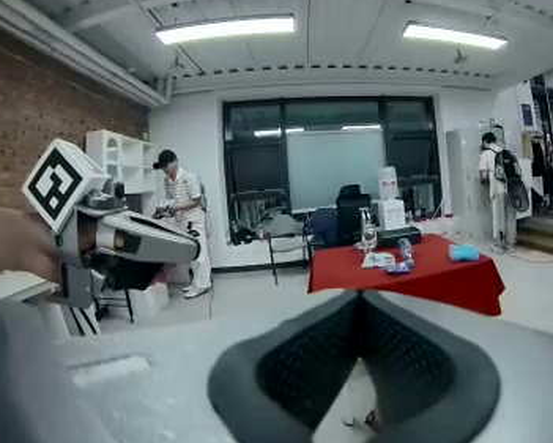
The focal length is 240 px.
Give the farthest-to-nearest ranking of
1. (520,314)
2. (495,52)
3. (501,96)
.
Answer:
(501,96)
(495,52)
(520,314)

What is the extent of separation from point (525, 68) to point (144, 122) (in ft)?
19.717

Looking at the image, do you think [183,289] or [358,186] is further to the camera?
[183,289]

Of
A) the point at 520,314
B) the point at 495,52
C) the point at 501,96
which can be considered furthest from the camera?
the point at 501,96

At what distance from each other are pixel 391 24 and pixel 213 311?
3.635 meters

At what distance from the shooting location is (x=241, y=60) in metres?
2.861

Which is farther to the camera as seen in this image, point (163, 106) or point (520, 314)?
point (163, 106)

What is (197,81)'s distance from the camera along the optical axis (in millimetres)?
3300

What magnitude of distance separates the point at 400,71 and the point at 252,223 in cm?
338.7

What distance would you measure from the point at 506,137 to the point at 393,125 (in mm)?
2233

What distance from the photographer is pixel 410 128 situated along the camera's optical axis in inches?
131.64

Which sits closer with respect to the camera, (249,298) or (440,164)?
(249,298)

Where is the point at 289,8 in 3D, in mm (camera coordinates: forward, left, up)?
(1778, 29, 1994)

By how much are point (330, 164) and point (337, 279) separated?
2924 mm

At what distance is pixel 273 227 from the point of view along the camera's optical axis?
3.395m

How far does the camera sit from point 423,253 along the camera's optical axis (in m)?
1.071

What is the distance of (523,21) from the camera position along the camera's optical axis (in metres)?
0.943

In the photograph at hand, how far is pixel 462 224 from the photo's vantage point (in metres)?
2.846

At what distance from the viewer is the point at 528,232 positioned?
2249 mm

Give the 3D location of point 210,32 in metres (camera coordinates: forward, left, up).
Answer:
(1.693, 0.666, 1.514)

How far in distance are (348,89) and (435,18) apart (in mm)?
1680

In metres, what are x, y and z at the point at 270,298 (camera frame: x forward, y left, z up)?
(2.793, 0.092, -0.871)

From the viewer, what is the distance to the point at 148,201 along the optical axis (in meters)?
3.399
